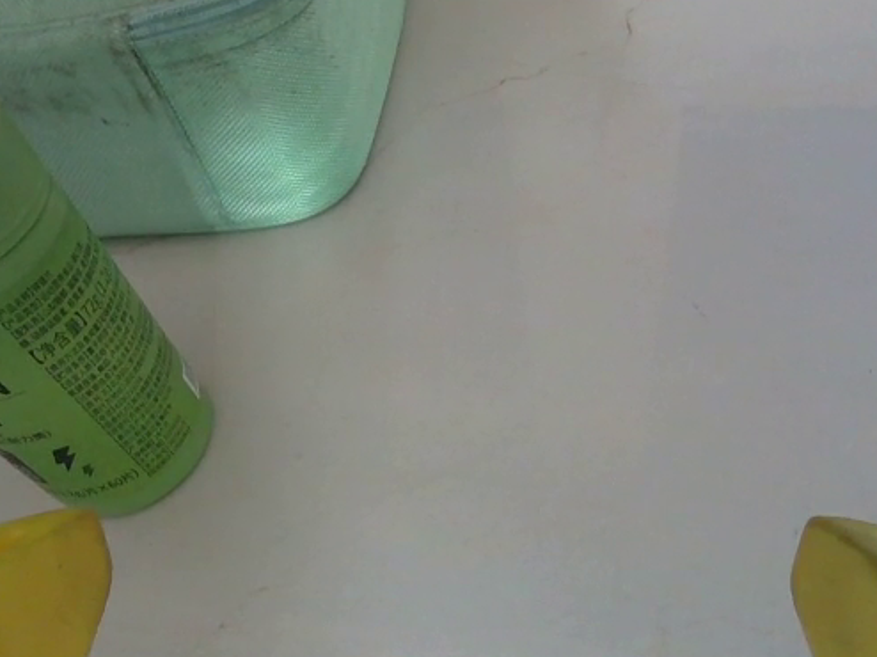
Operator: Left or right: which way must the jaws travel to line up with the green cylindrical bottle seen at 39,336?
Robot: left
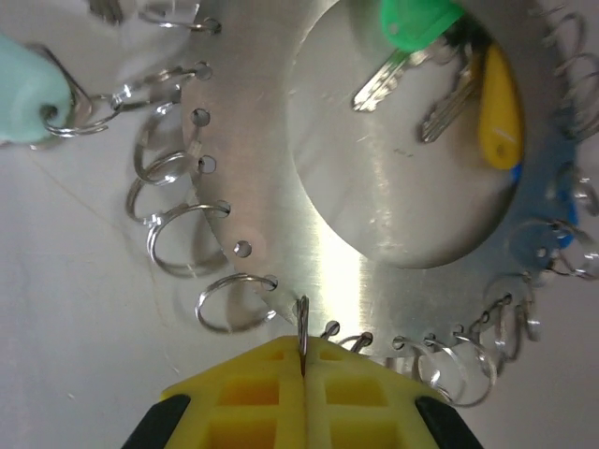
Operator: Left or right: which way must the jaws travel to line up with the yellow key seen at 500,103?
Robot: right
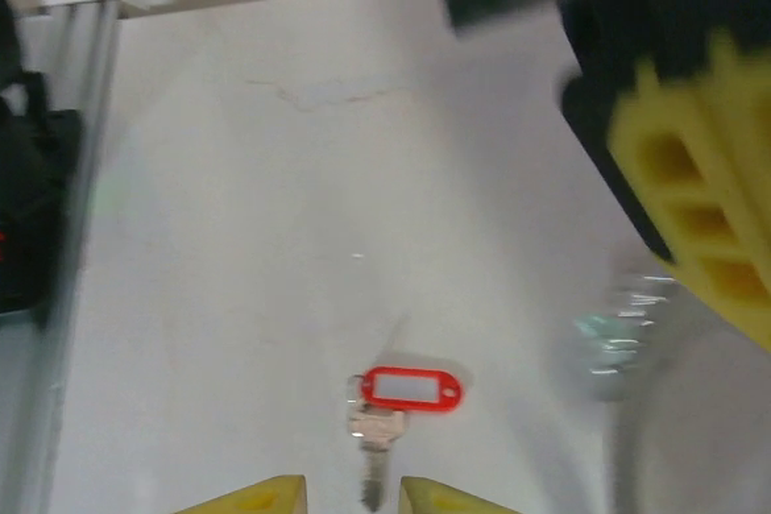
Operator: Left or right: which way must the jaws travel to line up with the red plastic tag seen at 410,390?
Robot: right
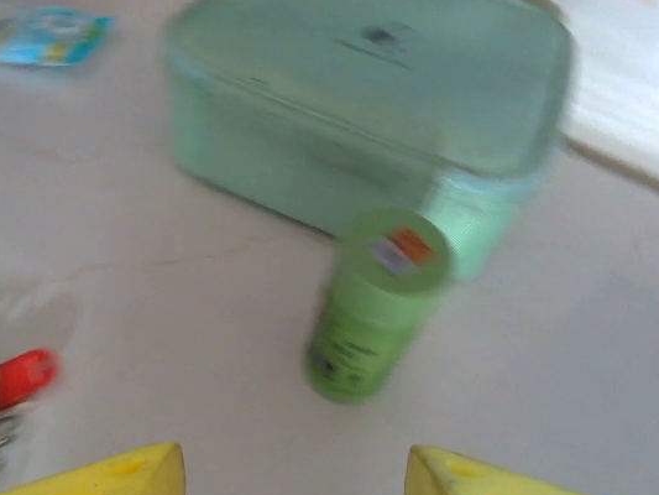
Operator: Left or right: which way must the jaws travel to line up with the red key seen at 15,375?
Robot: left
